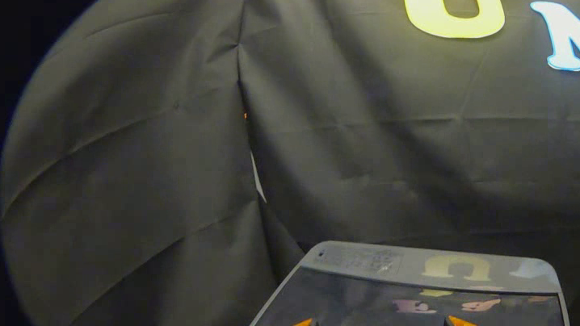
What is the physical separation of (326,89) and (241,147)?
0.927 feet

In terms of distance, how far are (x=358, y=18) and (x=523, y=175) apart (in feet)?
2.232

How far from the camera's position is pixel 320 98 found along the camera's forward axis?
692 mm

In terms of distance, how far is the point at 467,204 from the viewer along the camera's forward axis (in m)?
0.580

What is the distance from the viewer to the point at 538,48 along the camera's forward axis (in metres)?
0.419

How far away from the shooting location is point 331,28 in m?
0.661

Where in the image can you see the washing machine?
(420,292)

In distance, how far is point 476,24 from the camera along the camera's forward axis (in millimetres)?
506

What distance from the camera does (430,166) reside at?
62.2 cm

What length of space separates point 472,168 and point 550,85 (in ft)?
1.221

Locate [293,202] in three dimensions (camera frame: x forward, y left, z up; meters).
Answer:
(0.769, -0.009, -0.129)

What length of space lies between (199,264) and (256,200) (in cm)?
26.1

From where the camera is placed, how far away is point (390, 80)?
0.632m

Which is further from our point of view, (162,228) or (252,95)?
(252,95)

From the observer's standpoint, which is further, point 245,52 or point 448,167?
point 245,52

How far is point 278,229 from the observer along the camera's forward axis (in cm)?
78.2

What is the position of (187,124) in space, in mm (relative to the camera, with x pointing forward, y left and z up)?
(640, 271, 121)
